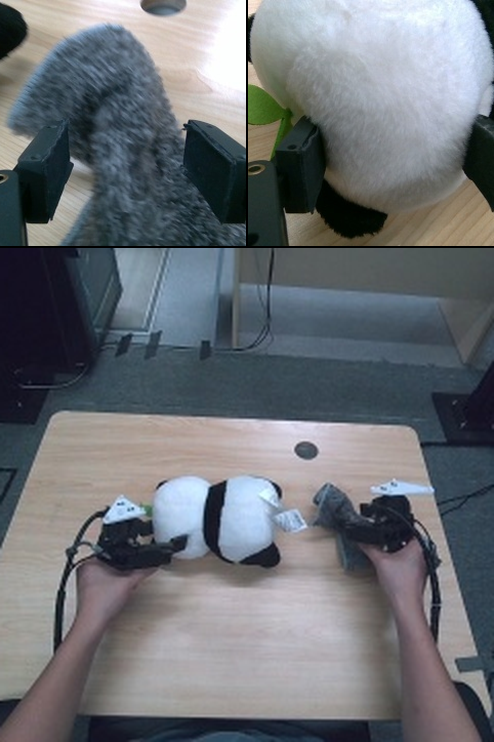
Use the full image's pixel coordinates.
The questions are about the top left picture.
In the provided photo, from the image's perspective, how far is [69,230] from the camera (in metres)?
0.133

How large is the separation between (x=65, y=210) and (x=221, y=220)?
97 mm

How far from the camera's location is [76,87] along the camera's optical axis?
0.313 ft

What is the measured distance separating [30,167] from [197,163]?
63 mm

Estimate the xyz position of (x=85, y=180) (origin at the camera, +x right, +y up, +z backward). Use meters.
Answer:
(-0.025, -0.039, -0.149)

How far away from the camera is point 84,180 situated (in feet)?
0.490

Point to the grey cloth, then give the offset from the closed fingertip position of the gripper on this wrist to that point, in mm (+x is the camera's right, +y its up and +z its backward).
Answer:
[118, 102], offset (-4, 15, 18)

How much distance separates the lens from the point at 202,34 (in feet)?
0.717

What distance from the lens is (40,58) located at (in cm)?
21.4

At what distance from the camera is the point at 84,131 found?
4.06 inches

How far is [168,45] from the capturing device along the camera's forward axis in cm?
21.3

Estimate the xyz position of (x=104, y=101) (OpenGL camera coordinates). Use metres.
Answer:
(-0.008, 0.009, -0.096)

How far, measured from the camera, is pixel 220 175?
0.076 m

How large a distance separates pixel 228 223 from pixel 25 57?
0.714 ft

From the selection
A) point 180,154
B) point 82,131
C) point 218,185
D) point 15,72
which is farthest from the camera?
point 15,72

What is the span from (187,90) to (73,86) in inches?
4.60

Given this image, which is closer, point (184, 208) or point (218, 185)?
point (218, 185)

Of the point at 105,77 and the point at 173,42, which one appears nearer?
the point at 105,77
